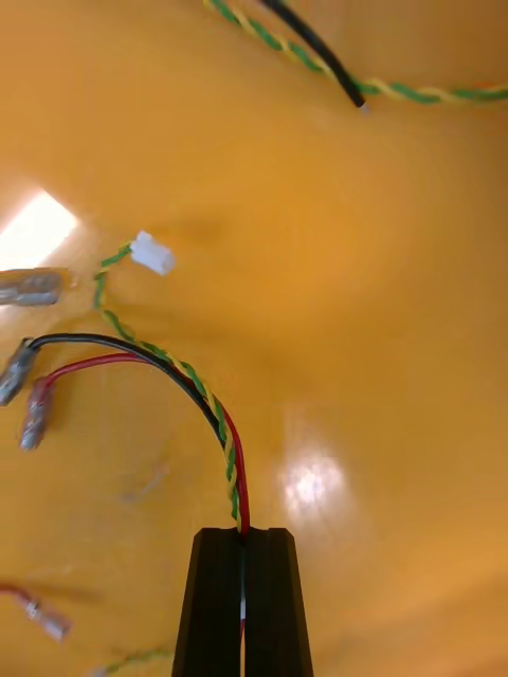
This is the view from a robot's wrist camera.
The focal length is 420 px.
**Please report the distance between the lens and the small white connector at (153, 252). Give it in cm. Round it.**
9 cm

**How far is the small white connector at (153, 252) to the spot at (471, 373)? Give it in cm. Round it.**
8 cm

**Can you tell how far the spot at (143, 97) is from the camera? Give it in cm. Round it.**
8 cm

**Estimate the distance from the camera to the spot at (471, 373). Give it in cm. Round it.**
10 cm

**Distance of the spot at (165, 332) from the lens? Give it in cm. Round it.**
10 cm

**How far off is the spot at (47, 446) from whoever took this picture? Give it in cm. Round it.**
12 cm

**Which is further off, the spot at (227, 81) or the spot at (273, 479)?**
the spot at (273, 479)

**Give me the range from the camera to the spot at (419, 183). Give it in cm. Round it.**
8 cm

